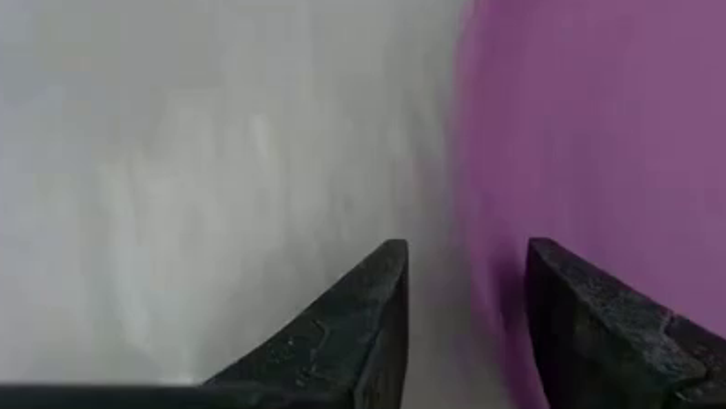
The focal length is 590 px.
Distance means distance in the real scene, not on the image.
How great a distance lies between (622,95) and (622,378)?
0.075m

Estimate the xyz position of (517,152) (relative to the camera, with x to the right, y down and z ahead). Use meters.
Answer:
(0.032, -0.011, 0.118)

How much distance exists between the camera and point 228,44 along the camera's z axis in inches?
4.86

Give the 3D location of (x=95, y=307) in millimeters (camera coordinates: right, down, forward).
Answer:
(-47, 18, 110)

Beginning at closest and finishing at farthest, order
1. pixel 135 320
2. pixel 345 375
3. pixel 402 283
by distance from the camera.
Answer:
1. pixel 345 375
2. pixel 402 283
3. pixel 135 320

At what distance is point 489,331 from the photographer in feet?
0.375

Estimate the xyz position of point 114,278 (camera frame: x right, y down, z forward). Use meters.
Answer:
(-0.045, 0.013, 0.112)

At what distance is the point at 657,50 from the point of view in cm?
12.5

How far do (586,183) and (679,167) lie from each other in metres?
0.023

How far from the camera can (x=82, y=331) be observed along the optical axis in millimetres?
110

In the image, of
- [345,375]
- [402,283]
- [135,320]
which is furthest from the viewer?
[135,320]

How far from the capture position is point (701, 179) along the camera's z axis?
123mm

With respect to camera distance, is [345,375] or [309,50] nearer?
[345,375]

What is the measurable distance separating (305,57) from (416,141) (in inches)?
1.16

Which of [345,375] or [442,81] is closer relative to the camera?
[345,375]

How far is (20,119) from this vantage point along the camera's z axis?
4.56 inches

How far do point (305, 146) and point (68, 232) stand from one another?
1.81 inches

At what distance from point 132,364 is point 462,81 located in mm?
82

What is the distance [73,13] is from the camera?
0.121m

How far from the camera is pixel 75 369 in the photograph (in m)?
0.109

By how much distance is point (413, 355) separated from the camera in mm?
112

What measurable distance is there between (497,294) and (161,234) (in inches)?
2.54

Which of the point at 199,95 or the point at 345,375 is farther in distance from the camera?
the point at 199,95
